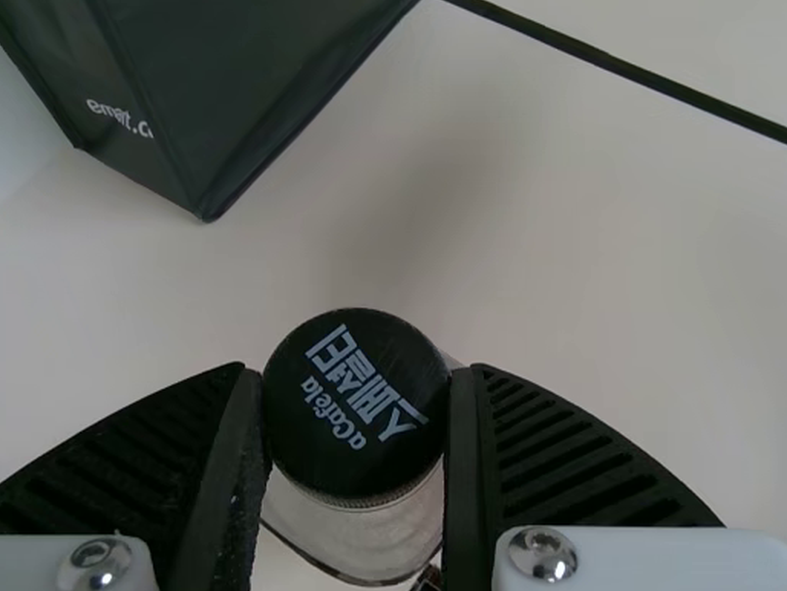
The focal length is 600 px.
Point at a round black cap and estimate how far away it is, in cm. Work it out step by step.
Location: (355, 383)
Edge pixels: (355, 310), (355, 499)
Apparent span = 499 - 310 = 189 px
Real span ≈ 3.9 cm
Depth = focal length × real span / apparent span = 600 × 3.9 / 189 = 12.4 cm
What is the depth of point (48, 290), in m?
0.38
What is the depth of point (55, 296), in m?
0.38
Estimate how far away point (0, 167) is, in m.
0.40
